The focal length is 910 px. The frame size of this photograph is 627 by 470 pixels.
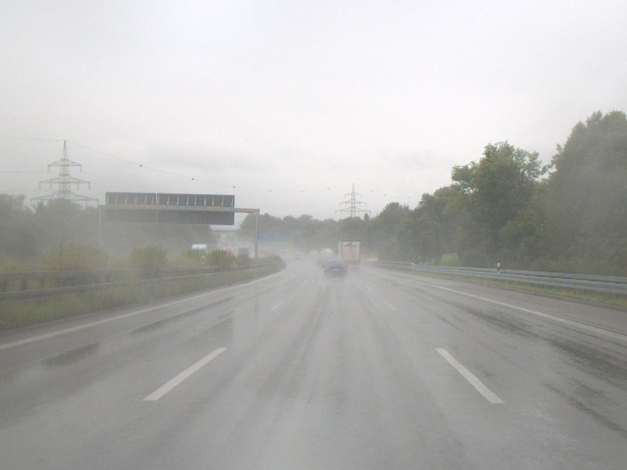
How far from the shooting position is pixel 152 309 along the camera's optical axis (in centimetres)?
2878

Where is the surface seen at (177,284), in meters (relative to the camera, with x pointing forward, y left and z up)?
(39.97, 5.88, -2.05)

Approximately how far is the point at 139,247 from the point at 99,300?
33.1 ft

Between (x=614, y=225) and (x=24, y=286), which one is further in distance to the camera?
(x=614, y=225)

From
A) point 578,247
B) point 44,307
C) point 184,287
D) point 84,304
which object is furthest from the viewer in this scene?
point 578,247

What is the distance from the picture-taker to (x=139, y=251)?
36.5 meters

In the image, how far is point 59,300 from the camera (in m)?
23.1

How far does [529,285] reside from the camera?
143 feet

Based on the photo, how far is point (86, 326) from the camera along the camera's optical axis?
69.9ft

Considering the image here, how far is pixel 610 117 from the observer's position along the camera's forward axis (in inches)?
3094

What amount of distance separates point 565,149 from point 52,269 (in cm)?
5989

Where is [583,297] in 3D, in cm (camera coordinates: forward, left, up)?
(3229, -970, -216)

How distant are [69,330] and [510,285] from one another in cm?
3035

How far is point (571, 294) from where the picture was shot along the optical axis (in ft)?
112

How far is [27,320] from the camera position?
2054 cm

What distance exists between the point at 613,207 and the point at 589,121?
831cm

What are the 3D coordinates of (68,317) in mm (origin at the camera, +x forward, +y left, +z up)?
(23241, 6126, -1979)

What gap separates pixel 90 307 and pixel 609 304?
15711mm

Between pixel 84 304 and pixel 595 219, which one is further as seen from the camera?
pixel 595 219

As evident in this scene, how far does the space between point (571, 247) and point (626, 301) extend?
3610cm

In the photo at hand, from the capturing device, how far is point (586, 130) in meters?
77.3

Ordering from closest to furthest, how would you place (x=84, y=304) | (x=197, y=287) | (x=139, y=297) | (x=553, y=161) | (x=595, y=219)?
(x=84, y=304)
(x=139, y=297)
(x=197, y=287)
(x=595, y=219)
(x=553, y=161)
